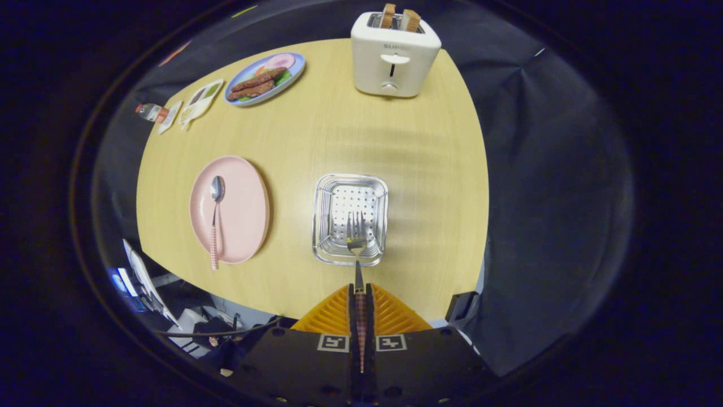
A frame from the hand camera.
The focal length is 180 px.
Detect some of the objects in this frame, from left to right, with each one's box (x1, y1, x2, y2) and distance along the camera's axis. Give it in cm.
1. pink plate: [189, 156, 269, 263], 27.0 cm
2. silver spoon: [210, 175, 225, 270], 25.6 cm
3. brown sausage: [228, 80, 275, 101], 23.4 cm
4. metal wire basket: [312, 174, 388, 267], 27.0 cm

